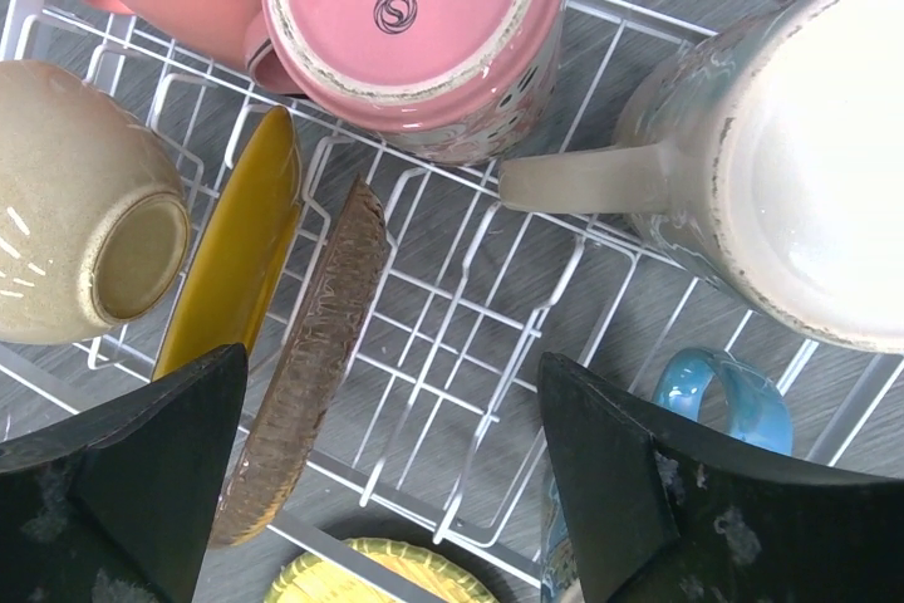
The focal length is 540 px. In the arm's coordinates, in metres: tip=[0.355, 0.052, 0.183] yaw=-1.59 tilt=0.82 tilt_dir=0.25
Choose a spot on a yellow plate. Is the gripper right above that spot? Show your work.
Yellow plate: pixel (234, 273)
Going straight down, the gripper lands at: (463, 311)
Gap right in the picture ≈ -0.043 m
Gap up in the picture ≈ 0.024 m
Picture right, in the arm's axes = (cos(yaw), sin(yaw)) = (cos(-1.59), sin(-1.59)) = (-0.019, -1.000)
Picture up, in the arm's axes = (-sin(yaw), cos(yaw)) = (1.000, -0.019)
Move = gap right × picture right + gap up × picture up = -0.043 × (-0.019, -1.000) + 0.024 × (1.000, -0.019) = (0.025, 0.043) m
New position = tip + move = (0.355, 0.052) + (0.025, 0.043) = (0.380, 0.095) m
Length of the move = √(0.025² + 0.043²) = 0.050 m
Lined up (within 0.02 m)? 0.050 ≥ 0.02, so no
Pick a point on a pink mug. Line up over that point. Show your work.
Pink mug: pixel (433, 72)
Going straight down, the gripper lands at: (463, 311)
Gap right in the picture ≈ 0.011 m (measured in the arm's xy plane; from this camera angle, the point appears left of the landing spot)
Gap up in the picture ≈ 0.078 m
Picture right, in the arm's axes = (cos(yaw), sin(yaw)) = (cos(-1.59), sin(-1.59)) = (-0.019, -1.000)
Picture up, in the arm's axes = (-sin(yaw), cos(yaw)) = (1.000, -0.019)
Move = gap right × picture right + gap up × picture up = 0.011 × (-0.019, -1.000) + 0.078 × (1.000, -0.019) = (0.078, -0.012) m
New position = tip + move = (0.355, 0.052) + (0.078, -0.012) = (0.433, 0.040) m
Length of the move = √(0.078² + (-0.012)²) = 0.079 m
Lined up already (within 0.02 m)? 0.079 ≥ 0.02, so no
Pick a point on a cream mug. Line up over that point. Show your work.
Cream mug: pixel (760, 168)
Going straight down, the gripper lands at: (463, 311)
Gap right in the picture ≈ 0.082 m
Gap up in the picture ≈ 0.049 m
Picture right, in the arm's axes = (cos(yaw), sin(yaw)) = (cos(-1.59), sin(-1.59)) = (-0.019, -1.000)
Picture up, in the arm's axes = (-sin(yaw), cos(yaw)) = (1.000, -0.019)
Move = gap right × picture right + gap up × picture up = 0.082 × (-0.019, -1.000) + 0.049 × (1.000, -0.019) = (0.047, -0.083) m
New position = tip + move = (0.355, 0.052) + (0.047, -0.083) = (0.402, -0.031) m
Length of the move = √(0.047² + (-0.083)²) = 0.095 m
Lined up already (within 0.02 m)? 0.095 ≥ 0.02, so no
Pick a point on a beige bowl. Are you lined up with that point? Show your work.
Beige bowl: pixel (28, 220)
Going straight down, the gripper lands at: (463, 311)
Gap right in the picture ≈ -0.130 m
Gap up in the picture ≈ 0.041 m
Picture right, in the arm's axes = (cos(yaw), sin(yaw)) = (cos(-1.59), sin(-1.59)) = (-0.019, -1.000)
Picture up, in the arm's axes = (-sin(yaw), cos(yaw)) = (1.000, -0.019)
Move = gap right × picture right + gap up × picture up = -0.130 × (-0.019, -1.000) + 0.041 × (1.000, -0.019) = (0.043, 0.129) m
New position = tip + move = (0.355, 0.052) + (0.043, 0.129) = (0.398, 0.181) m
Length of the move = √(0.043² + 0.129²) = 0.136 m
Lined up (within 0.02 m)? 0.136 ≥ 0.02, so no
